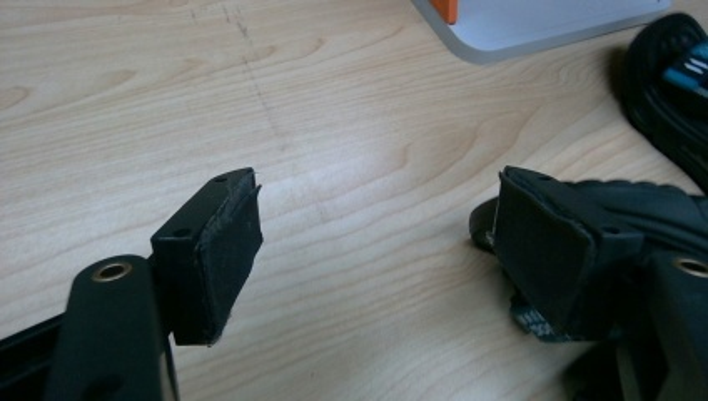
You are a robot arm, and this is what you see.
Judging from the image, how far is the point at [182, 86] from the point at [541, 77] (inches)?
10 inches
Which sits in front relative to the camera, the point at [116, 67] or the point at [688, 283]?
the point at [688, 283]
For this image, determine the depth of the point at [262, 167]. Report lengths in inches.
8 inches
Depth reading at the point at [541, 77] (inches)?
11 inches
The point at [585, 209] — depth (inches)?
3 inches
